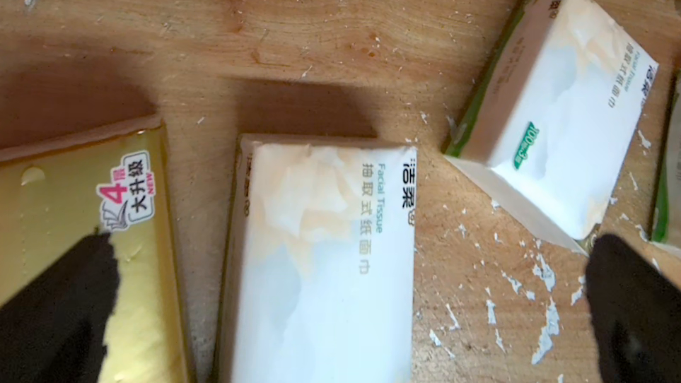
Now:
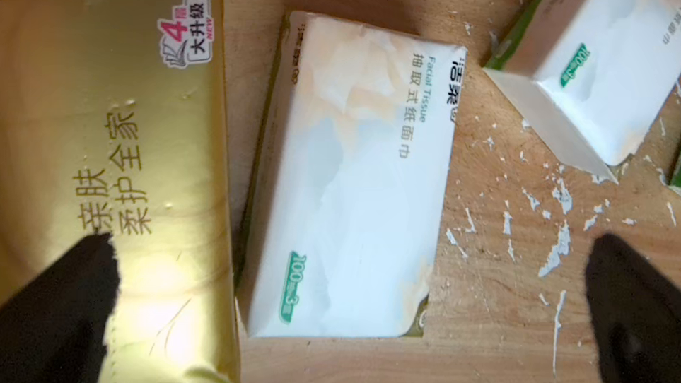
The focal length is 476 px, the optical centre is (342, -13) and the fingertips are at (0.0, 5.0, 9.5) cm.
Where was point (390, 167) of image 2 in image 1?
[351, 286]
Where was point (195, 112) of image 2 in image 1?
[141, 273]
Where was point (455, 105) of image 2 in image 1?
[413, 207]
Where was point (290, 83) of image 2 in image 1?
[244, 214]
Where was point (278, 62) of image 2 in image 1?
[235, 189]
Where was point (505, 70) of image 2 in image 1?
[462, 157]
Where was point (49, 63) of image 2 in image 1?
out of view
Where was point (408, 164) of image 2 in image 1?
[369, 279]
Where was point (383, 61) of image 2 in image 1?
[332, 178]
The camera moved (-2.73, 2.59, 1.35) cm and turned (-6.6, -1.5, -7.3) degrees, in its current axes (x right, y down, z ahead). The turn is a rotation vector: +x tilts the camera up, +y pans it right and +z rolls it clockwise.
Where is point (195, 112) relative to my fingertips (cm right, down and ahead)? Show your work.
In image 1: (141, 273)
Lens distortion: small, but non-square pixels can throw off triangulation
Estimated depth ≈ 17.9 cm
Right of the camera ≈ -5.6 cm
Down from the camera ≈ 4.4 cm
From the fingertips = (right, down, depth) − fingertips = (-5.6, 4.4, 17.9) − (0.0, 5.0, 9.5) = (-5.6, -0.6, 8.4) cm
Between the fingers? no
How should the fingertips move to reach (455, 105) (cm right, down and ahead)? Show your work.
In image 1: (413, 207)
Lens distortion: small
Without the rotation = (413, 207) rotated by (6.6, 1.5, 7.3) degrees = (398, 152)
Shift in x = 398 − 455 = -57 px
Pixels from centre = 398 − 342 = 56 px
Depth = (focal length × move right − pixels from centre × move ahead) / shift = (476 × (-2.73) − 56 × 1.35) / (-57) = (-1299.48 − 75.6) / (-57) = -1375.08 / (-57) = 24.1 cm
Right of the camera ≈ 5.7 cm
Down from the camera ≈ 5.6 cm
From the fingertips = (right, down, depth) − fingertips = (5.7, 5.6, 24.1) − (0.0, 5.0, 9.5) = (5.7, 0.6, 14.6) cm
Between the fingers? no
